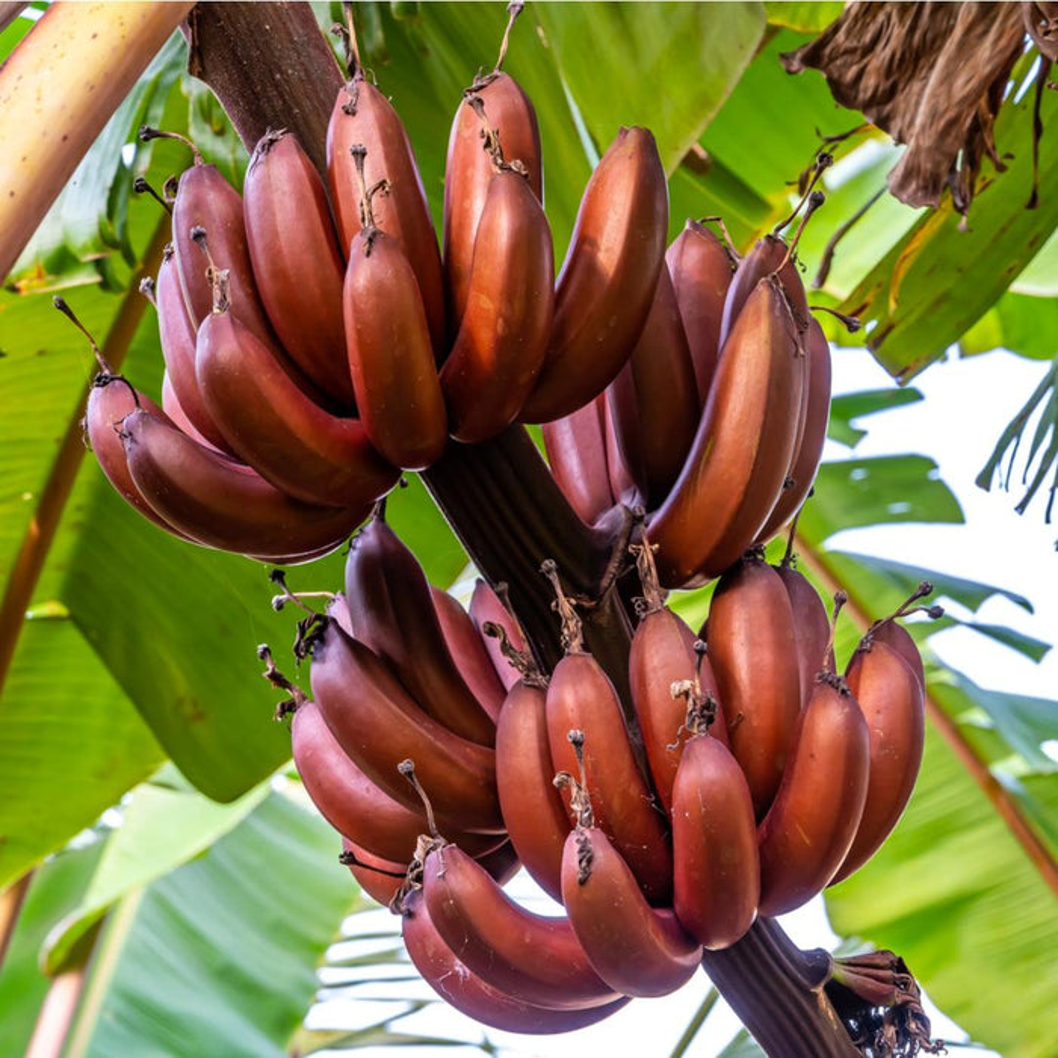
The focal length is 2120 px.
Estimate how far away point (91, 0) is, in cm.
91.0
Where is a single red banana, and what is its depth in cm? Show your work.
Location: (735, 448)
Edges: (686, 584), (780, 287)
Apparent size = sqrt((780 - 686)^2 + (584 - 287)^2) = 312 px
Actual size ≈ 15.3 cm
Depth = focal length * actual size / apparent size = 2120 * 15.3 / 312 = 104.0 cm
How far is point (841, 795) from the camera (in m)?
0.994
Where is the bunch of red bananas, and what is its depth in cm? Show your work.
Location: (461, 342)
Edges: (105, 372), (824, 360)
Apparent size = sqrt((824 - 105)^2 + (372 - 360)^2) = 719 px
Actual size ≈ 34.7 cm
Depth = focal length * actual size / apparent size = 2120 * 34.7 / 719 = 102.3 cm
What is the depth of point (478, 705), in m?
1.121
